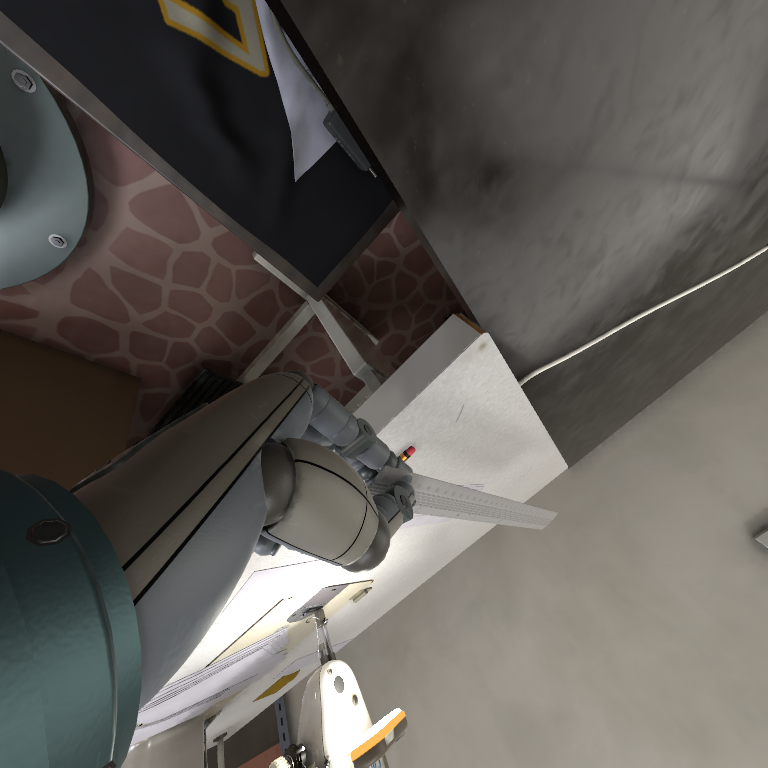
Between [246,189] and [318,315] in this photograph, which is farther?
[318,315]

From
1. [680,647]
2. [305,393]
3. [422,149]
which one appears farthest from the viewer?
[680,647]

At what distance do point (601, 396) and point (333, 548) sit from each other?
26.00 inches

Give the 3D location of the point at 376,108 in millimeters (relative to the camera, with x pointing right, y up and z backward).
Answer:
(-4, 140, -148)

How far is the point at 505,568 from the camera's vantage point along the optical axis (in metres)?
0.855

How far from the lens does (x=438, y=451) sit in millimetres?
306

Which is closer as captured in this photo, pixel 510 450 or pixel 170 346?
pixel 510 450

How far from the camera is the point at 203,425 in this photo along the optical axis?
0.072m

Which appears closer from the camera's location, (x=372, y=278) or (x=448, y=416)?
(x=448, y=416)

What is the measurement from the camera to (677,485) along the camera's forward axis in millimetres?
721

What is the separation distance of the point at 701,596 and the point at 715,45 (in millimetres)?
943

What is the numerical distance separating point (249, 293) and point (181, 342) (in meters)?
0.245

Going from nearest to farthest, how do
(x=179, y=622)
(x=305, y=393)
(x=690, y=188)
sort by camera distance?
(x=179, y=622), (x=305, y=393), (x=690, y=188)

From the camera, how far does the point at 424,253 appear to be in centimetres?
101.7

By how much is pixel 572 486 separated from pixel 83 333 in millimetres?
1380

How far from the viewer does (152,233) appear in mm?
675

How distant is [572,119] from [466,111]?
0.090 meters

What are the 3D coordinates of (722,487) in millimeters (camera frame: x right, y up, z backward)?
(792, -242, -677)

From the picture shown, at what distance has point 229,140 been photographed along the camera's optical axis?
13.08 inches

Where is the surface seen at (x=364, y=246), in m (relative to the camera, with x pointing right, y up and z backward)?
(-0.033, 0.230, -0.484)

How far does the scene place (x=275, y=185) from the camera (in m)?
0.377

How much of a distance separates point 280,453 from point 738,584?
1.025 metres

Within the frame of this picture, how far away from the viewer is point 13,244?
563 millimetres
